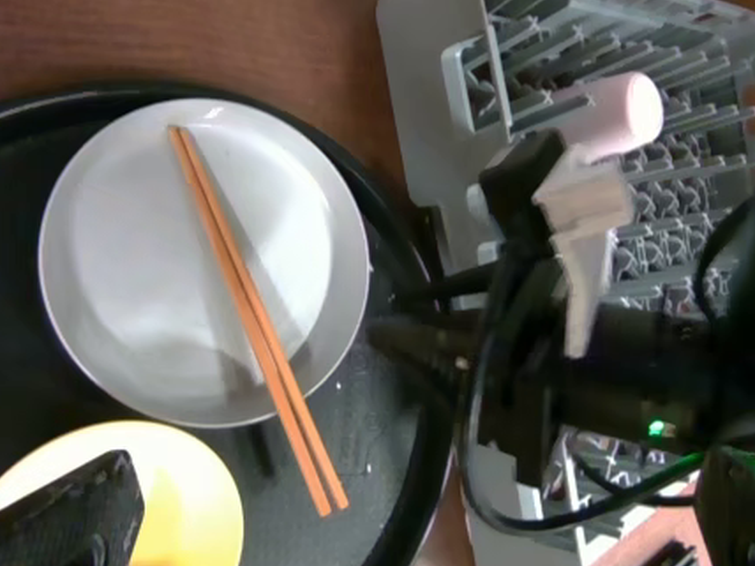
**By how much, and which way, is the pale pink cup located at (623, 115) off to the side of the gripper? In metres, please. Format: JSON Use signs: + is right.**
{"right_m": 0.157}

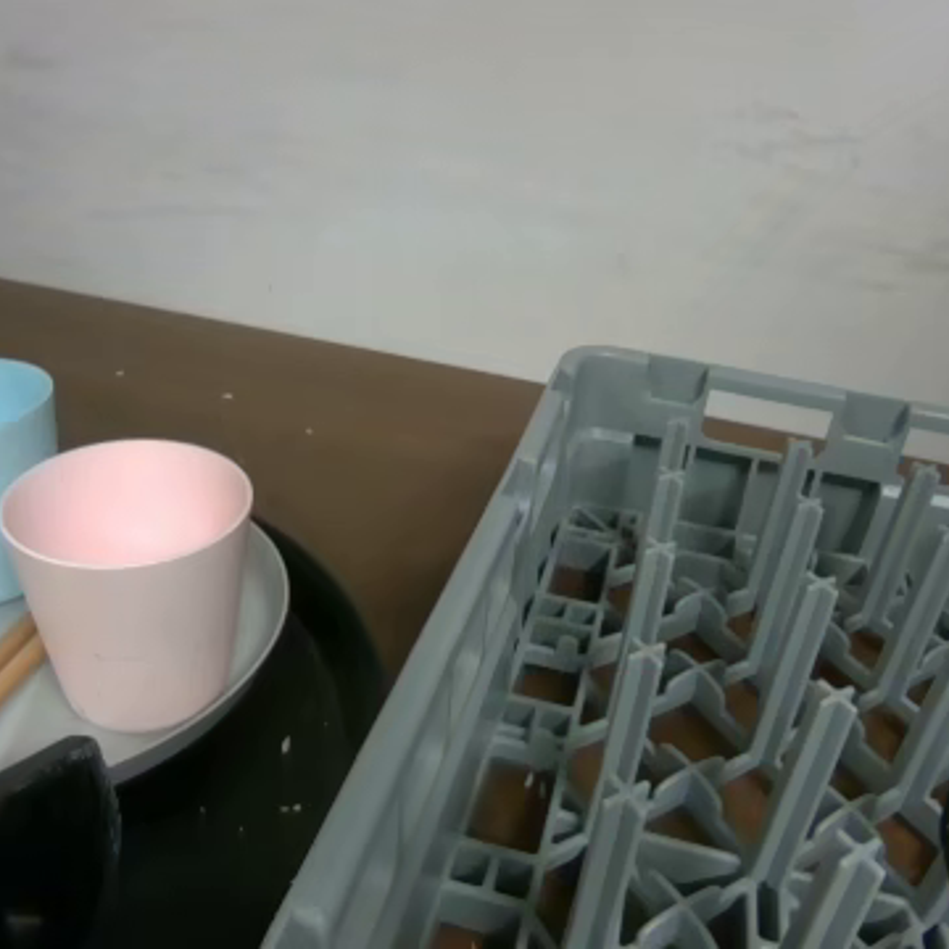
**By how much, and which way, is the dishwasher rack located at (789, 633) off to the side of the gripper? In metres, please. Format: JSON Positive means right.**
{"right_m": 0.091}

